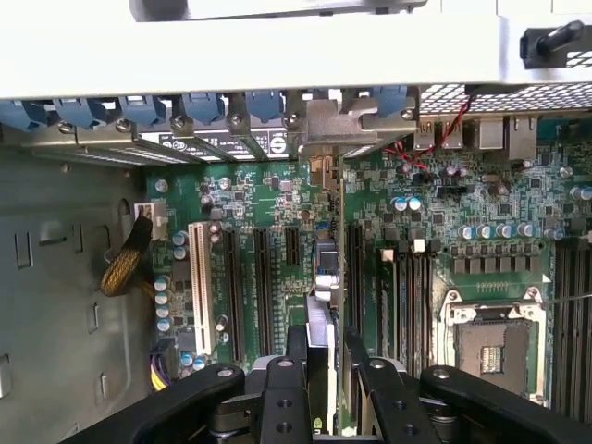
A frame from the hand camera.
> Estimate the distance from the camera to the spot at [441, 407]. Use centimetres.
9 cm
> The CPU socket at [495, 347] closer than 10 cm to the lens? Reply YES or NO.
NO
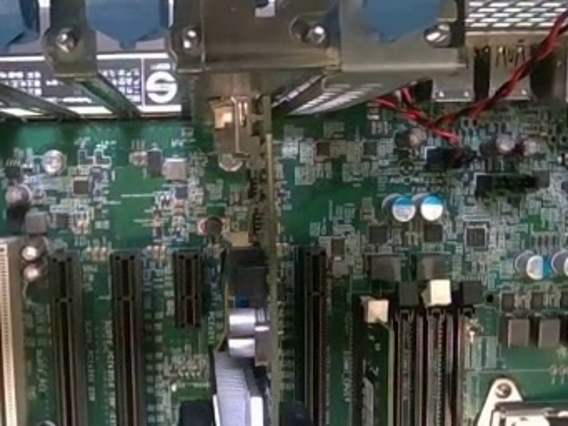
> Estimate the distance from the camera to the motherboard at [145, 172]. Use centimetres.
21 cm
> The blue slot clips at [129, 7] closer than 5 cm to the lens? Reply YES or NO.
NO
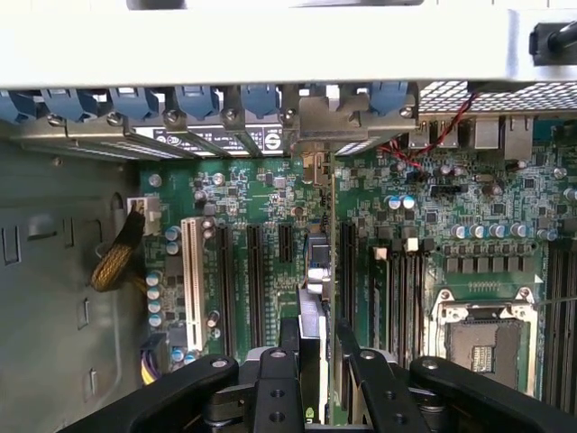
> Estimate the distance from the camera to the processor socket at [482, 339]. Use centimetres.
24 cm
> The gpu at [314, 298] closer than 20 cm to the lens? Reply YES or NO.
YES
